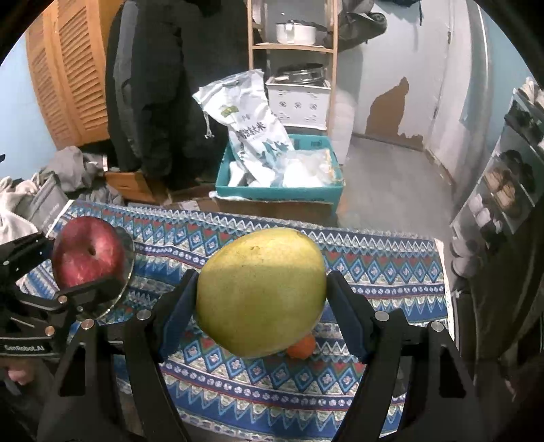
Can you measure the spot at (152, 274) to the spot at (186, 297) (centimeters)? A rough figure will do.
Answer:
33 centimeters
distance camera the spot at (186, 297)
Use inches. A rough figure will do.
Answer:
4 inches
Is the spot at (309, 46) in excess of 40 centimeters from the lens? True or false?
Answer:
True
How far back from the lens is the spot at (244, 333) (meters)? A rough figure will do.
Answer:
0.08 meters
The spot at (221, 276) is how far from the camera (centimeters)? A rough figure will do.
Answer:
10 centimeters
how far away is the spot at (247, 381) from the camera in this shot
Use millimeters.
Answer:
246 millimeters
